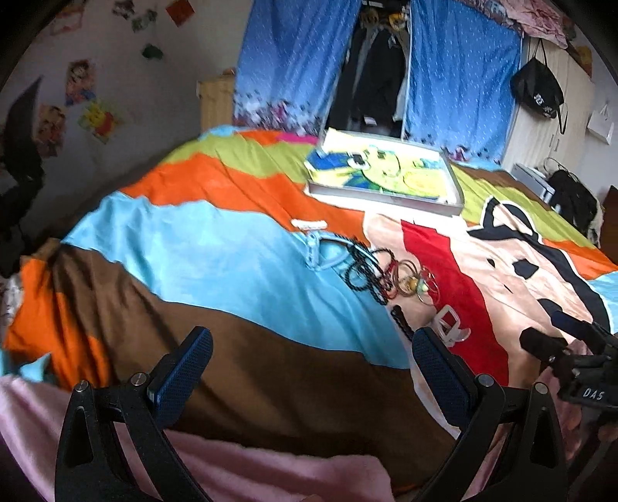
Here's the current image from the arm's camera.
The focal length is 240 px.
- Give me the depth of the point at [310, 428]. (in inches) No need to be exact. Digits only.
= 7
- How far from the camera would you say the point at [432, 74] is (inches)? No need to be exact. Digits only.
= 33
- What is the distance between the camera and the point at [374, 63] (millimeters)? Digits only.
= 897
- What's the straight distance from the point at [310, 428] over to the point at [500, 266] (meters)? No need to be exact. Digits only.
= 0.50
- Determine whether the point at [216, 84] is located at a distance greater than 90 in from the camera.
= no
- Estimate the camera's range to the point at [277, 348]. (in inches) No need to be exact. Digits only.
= 9
